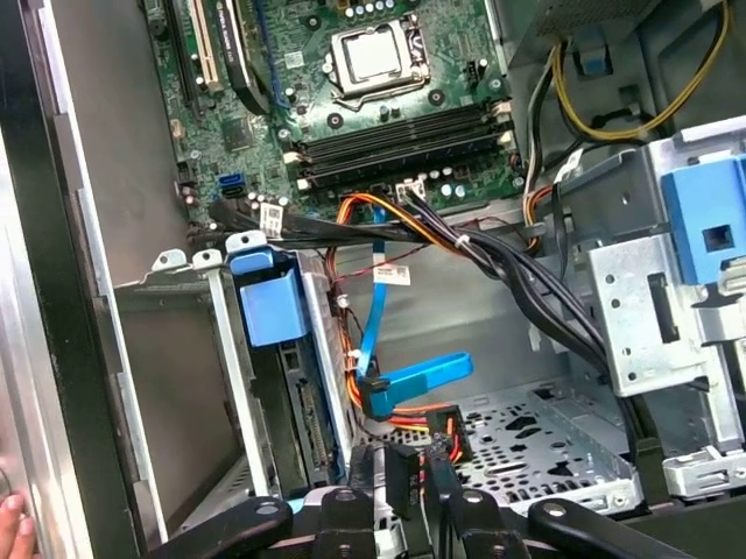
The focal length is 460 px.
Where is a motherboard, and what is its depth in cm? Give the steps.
Location: (304, 104)
Edge pixels: (168, 112), (508, 97)
Apparent span = sqrt((508 - 168)^2 + (112 - 97)^2) = 340 px
True span ≈ 24.6 cm
Depth = focal length * true span / apparent span = 460 * 24.6 / 340 = 33.3 cm
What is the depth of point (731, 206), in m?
0.17
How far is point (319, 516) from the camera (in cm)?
10.7
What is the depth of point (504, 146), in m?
0.33
